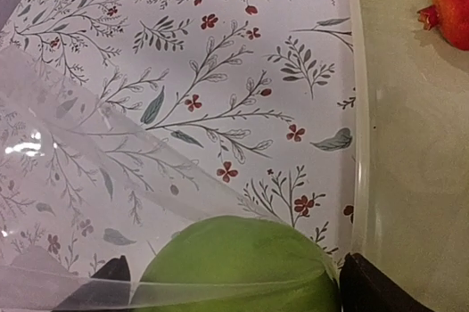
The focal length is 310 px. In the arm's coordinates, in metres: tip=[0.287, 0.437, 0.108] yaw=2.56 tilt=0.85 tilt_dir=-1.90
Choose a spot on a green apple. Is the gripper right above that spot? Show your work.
Green apple: at (304, 269)
Spot straight below the gripper: (235, 274)
Offset right in the image ≈ 0.023 m
Offset up in the image ≈ 0.002 m
Image right, in the arm's axes = (cos(yaw), sin(yaw)) = (cos(2.56), sin(2.56)) = (-0.836, 0.549)
Image up, in the arm's axes = (-sin(yaw), cos(yaw)) = (-0.549, -0.836)
Move = offset right × image right + offset up × image up = 0.023 × (-0.836, 0.549) + 0.002 × (-0.549, -0.836) = (-0.020, 0.011) m
Goal = tip + move = (0.287, 0.437) + (-0.020, 0.011) = (0.267, 0.448) m
Length of the move = √((-0.020)² + 0.011²) = 0.023 m
Lined up (within 0.02 m)? 0.023 ≥ 0.02, so no
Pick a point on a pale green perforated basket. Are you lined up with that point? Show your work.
Pale green perforated basket: at (429, 95)
Spot straight below the gripper: (235, 274)
Offset right in the image ≈ 0.119 m
Offset up in the image ≈ 0.096 m
Image right, in the arm's axes = (cos(yaw), sin(yaw)) = (cos(2.56), sin(2.56)) = (-0.836, 0.549)
Image up, in the arm's axes = (-sin(yaw), cos(yaw)) = (-0.549, -0.836)
Move = offset right × image right + offset up × image up = 0.119 × (-0.836, 0.549) + 0.096 × (-0.549, -0.836) = (-0.152, -0.015) m
Goal = tip + move = (0.287, 0.437) + (-0.152, -0.015) = (0.135, 0.422) m
Length of the move = √((-0.152)² + (-0.015)²) = 0.153 m
Lined up (within 0.02 m)? 0.153 ≥ 0.02, so no
